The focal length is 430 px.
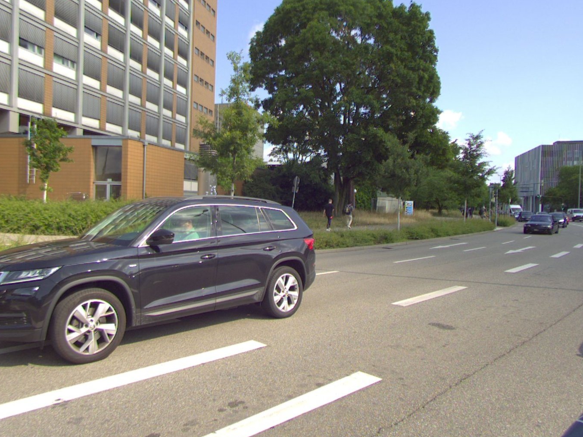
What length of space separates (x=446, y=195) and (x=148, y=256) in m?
66.1

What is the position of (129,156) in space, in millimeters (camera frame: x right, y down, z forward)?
(-9640, -3585, 24561)

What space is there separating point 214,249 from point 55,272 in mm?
1843

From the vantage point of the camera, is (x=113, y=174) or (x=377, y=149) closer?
(x=113, y=174)

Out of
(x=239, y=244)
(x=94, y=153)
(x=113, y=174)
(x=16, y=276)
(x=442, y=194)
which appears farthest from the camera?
(x=442, y=194)

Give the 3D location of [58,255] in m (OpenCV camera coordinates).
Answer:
(-2.30, 0.36, 4.02)

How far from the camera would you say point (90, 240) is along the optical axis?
186 inches

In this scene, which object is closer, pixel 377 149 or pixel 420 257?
pixel 420 257

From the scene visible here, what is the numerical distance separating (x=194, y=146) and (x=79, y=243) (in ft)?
29.5

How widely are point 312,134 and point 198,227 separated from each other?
2761 centimetres

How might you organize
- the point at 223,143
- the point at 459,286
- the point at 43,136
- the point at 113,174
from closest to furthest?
the point at 459,286, the point at 223,143, the point at 43,136, the point at 113,174

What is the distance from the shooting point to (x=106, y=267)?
13.5ft

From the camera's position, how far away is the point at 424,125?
32.5m

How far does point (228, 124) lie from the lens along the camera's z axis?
13.3 meters

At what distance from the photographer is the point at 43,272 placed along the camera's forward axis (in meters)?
3.90

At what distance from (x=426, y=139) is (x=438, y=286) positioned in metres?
27.0

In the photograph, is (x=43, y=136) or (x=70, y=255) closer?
(x=70, y=255)

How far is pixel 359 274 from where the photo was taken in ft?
34.2

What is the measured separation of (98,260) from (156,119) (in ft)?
158

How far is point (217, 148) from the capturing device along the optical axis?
1317 centimetres

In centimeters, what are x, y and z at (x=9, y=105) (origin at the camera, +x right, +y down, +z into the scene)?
(-2055, -793, 2902)

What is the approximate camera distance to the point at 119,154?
2772cm

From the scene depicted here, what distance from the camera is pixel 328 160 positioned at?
33118mm
